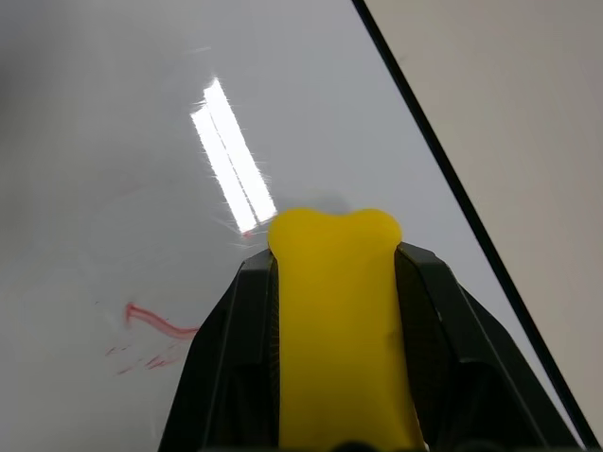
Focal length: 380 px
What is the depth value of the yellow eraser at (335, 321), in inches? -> 3.3
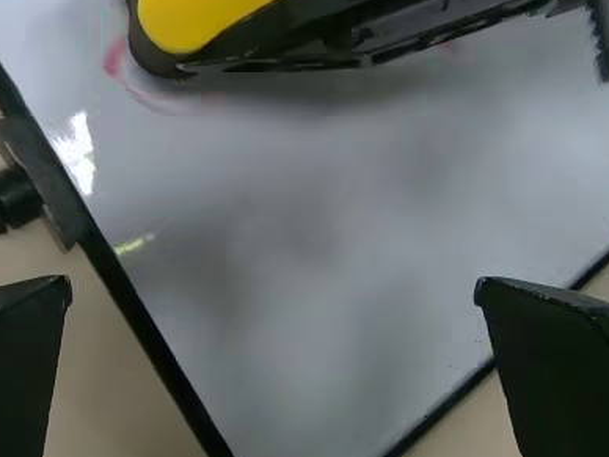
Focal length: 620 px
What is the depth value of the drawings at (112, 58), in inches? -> 5.5
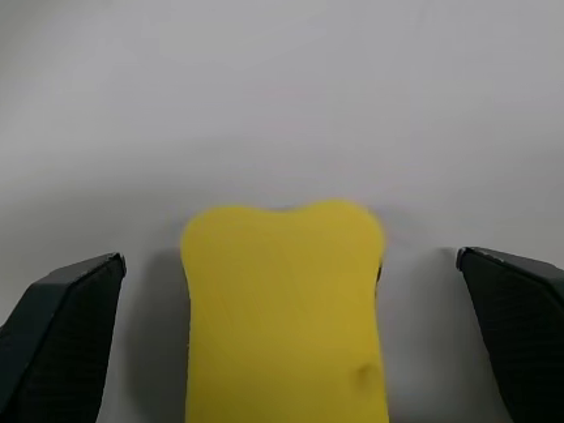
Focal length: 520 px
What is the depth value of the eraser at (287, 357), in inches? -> 3.3
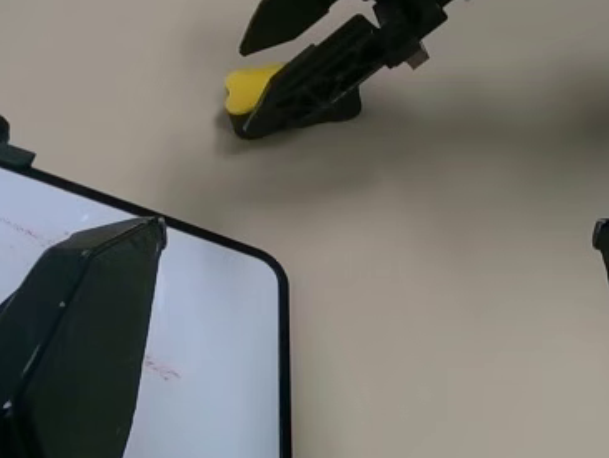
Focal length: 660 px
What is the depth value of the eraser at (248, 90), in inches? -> 13.9
